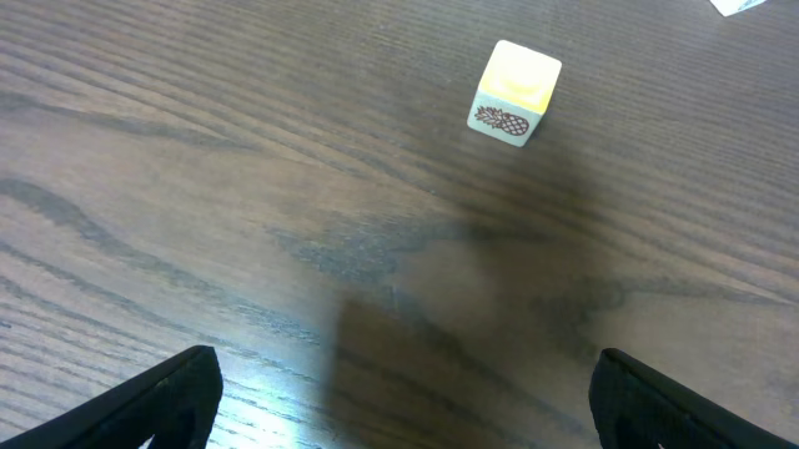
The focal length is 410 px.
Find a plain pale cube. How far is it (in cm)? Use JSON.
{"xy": [519, 75], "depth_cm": 17.1}
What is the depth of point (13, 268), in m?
0.17
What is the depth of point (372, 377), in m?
0.16
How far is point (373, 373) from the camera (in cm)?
16.4
